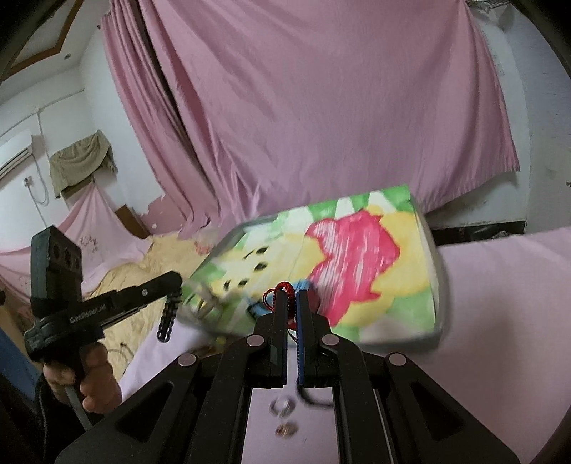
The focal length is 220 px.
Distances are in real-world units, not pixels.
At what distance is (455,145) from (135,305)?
1.042 metres

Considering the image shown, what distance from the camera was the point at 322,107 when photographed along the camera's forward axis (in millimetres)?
790

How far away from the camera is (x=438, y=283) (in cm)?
16.7

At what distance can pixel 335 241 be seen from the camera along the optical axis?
0.328 m

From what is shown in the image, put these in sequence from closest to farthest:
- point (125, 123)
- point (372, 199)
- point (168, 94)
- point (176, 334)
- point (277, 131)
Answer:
point (176, 334)
point (372, 199)
point (277, 131)
point (168, 94)
point (125, 123)

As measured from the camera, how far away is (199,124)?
0.973m

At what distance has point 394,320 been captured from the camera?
0.594 ft

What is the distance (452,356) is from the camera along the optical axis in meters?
0.127

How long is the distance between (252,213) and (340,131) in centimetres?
51.3

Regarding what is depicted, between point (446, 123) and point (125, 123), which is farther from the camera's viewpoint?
point (125, 123)

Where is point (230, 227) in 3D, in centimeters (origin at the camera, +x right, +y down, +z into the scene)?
(-28.1, -6.8, 105.4)

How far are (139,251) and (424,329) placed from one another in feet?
7.892

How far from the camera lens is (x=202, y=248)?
127.4 cm

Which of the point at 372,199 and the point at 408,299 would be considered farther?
the point at 372,199

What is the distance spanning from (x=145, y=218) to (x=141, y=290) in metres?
2.510

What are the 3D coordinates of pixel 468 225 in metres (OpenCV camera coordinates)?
(1.027, -0.089, 0.926)

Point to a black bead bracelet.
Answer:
(168, 314)

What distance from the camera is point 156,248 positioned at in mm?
1840
